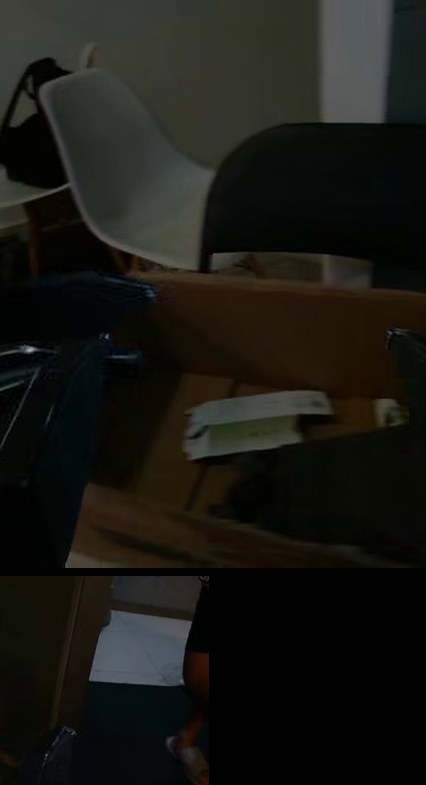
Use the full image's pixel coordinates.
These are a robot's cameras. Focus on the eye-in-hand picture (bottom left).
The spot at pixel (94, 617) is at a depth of sixty-seven centimetres.
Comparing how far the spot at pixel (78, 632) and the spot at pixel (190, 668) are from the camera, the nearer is the spot at pixel (78, 632).
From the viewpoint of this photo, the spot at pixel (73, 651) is sixty-nine centimetres away.
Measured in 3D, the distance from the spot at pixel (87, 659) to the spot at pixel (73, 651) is three centimetres.
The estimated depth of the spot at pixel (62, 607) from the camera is sixty-four centimetres.
